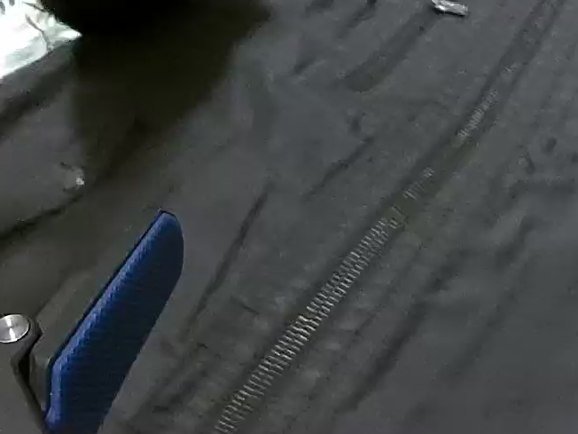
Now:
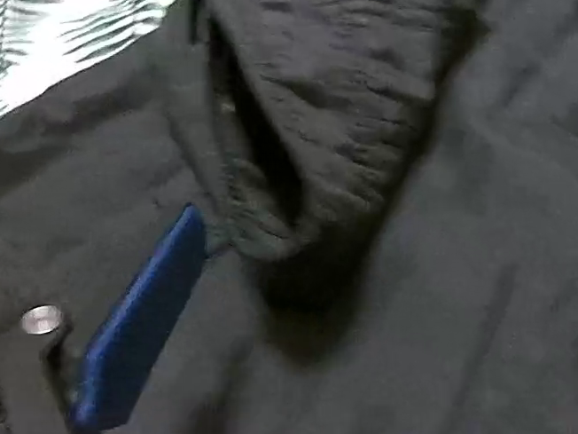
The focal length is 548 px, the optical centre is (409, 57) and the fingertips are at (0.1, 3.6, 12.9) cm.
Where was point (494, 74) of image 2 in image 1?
[291, 54]
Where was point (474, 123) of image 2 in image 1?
[270, 88]
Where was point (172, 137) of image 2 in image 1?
[72, 117]
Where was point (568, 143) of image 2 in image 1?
[341, 94]
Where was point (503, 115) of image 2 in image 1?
[292, 81]
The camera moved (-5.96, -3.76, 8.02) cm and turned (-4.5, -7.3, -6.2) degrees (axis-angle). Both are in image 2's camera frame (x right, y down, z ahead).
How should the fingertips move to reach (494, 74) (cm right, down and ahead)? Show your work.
Match in image 1: (291, 54)
Lens distortion: small
Corrected for the turn = (291, 54) rotated by (4.5, 7.3, 6.2) degrees = (365, 3)
Parallax in x = 365 - 494 = -129 px
Pixels from centre = 365 - 409 = -44 px
Depth = (focal length · move right - pixels from centre · move ahead) / parallax = (548 · (-5.96) - (-44) · 8.02) / (-129) = (-3266.08 - (-352.88)) / (-129) = -2913.2 / (-129) = 22.6 cm
Right of the camera = (x - centre x) · depth / focal length = (494 - 409) · 22.6 / 548 = 3.5 cm
Down from the camera = (y - centre y) · depth / focal length = (74 - 57) · 22.6 / 548 = 0.7 cm
From the fingertips = (right, down, depth) - fingertips = (3.5, 0.7, 22.6) - (0.1, 3.6, 12.9) = (3.4, -2.9, 9.7) cm
If I closed now, would that point be between the fingertips? no
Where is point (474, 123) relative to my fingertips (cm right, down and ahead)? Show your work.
Match in image 1: (270, 88)
Lens distortion: small
Corrected for the turn = (270, 88) rotated by (4.5, 7.3, 6.2) degrees = (342, 34)
Parallax in x = 342 - 474 = -132 px
Pixels from centre = 342 - 409 = -67 px
Depth = (focal length · move right - pixels from centre · move ahead) / parallax = (548 · (-5.96) - (-67) · 8.02) / (-132) = (-3266.08 - (-537.34)) / (-132) = -2728.74 / (-132) = 20.7 cm
Right of the camera = (x - centre x) · depth / focal length = (474 - 409) · 20.7 / 548 = 2.5 cm
Down from the camera = (y - centre y) · depth / focal length = (123 - 57) · 20.7 / 548 = 2.5 cm
From the fingertips = (right, down, depth) - fingertips = (2.5, 2.5, 20.7) - (0.1, 3.6, 12.9) = (2.4, -1.1, 7.8) cm
If I closed now, would that point be between the fingertips? no
